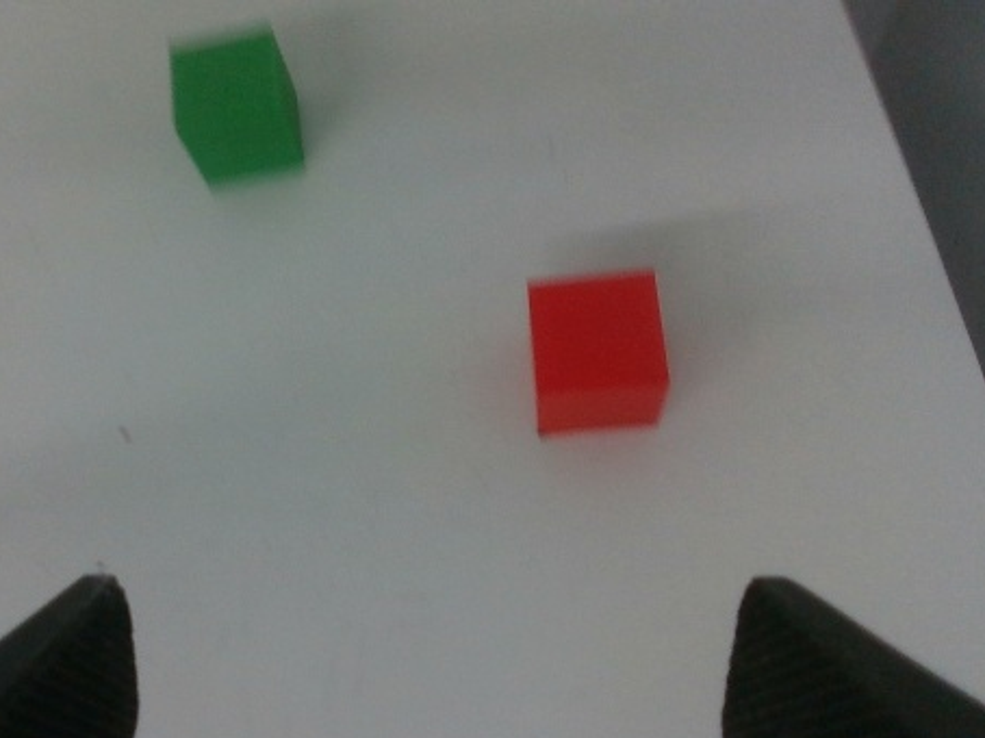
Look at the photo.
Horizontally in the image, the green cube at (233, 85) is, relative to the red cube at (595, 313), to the left.
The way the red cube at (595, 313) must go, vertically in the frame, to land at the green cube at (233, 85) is up.
